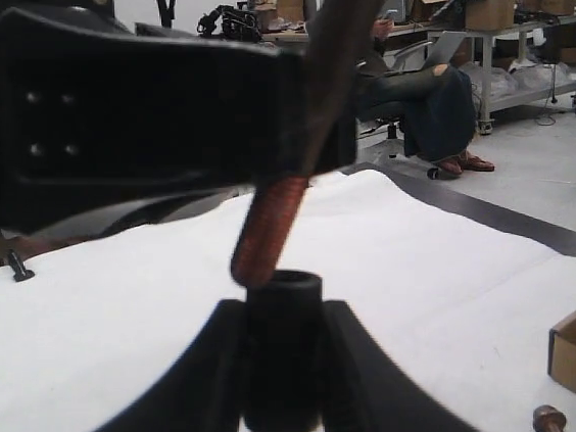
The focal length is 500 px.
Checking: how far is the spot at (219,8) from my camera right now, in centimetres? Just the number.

204.8

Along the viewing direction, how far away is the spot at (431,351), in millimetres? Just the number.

413

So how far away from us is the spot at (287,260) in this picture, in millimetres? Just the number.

577

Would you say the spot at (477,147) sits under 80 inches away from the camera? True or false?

False

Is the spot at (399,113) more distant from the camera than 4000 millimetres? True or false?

False

